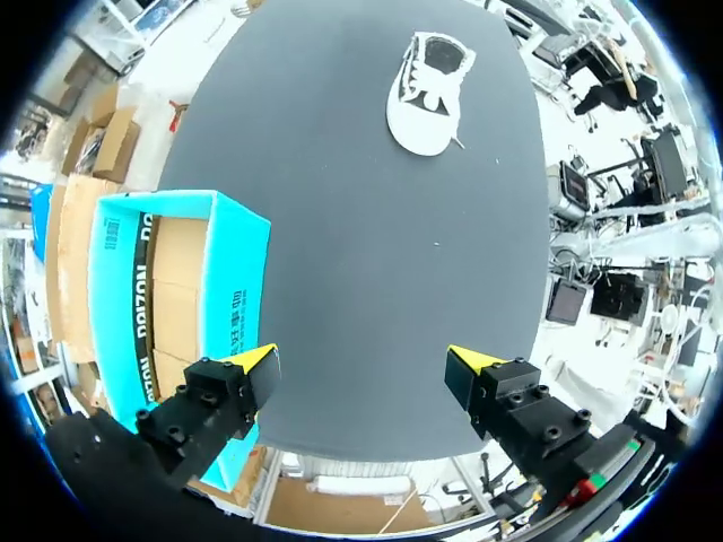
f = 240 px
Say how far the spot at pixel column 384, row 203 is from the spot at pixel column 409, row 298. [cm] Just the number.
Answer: 13.0
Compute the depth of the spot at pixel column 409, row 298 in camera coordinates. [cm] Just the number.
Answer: 31.3
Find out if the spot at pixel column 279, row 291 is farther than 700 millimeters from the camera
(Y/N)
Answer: N
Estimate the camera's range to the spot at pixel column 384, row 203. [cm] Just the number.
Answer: 30.8
